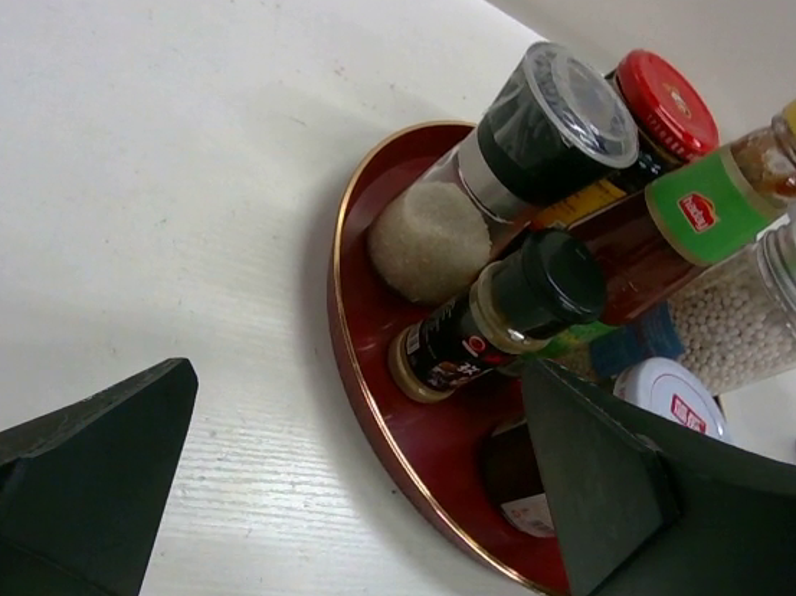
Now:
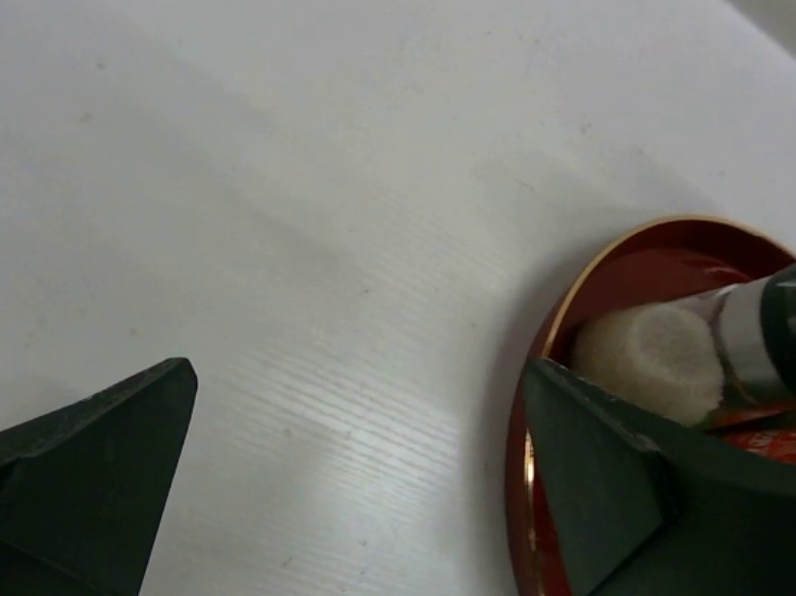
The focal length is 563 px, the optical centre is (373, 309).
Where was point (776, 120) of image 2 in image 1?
[498, 55]
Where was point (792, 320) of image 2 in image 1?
[496, 135]
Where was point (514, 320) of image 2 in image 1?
[312, 228]
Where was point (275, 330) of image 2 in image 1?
[81, 266]
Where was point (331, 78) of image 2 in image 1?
[86, 47]
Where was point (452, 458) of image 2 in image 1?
[284, 348]
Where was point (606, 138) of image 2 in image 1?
[359, 78]
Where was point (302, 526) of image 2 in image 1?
hidden
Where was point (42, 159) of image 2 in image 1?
out of view
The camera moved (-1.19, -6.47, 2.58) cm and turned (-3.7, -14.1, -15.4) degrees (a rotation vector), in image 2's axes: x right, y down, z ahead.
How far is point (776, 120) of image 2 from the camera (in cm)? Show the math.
Same point in image 1: (498, 55)
Lens distortion: small
Without the rotation = (498, 55) rotated by (3.7, 14.1, 15.4) degrees = (741, 48)
Disparity in y = 48 - 120 = -72 px
Pixels from centre = 48 - 309 = -261 px
Depth = (focal length · move down - pixels from centre · move ahead) / disparity = (563 · (-6.47) - (-261) · 2.58) / (-72) = (-3642.61 - (-673.38)) / (-72) = -2969.23 / (-72) = 41.2 cm
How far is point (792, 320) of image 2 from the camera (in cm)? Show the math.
Same point in image 1: (496, 135)
Lens distortion: small
Without the rotation = (496, 135) rotated by (3.7, 14.1, 15.4) degrees = (710, 139)
Disparity in y = 139 - 320 = -181 px
Pixels from centre = 139 - 309 = -170 px
Depth = (focal length · move down - pixels from centre · move ahead) / disparity = (563 · (-6.47) - (-170) · 2.58) / (-181) = (-3642.61 - (-438.6)) / (-181) = -3204.01 / (-181) = 17.7 cm
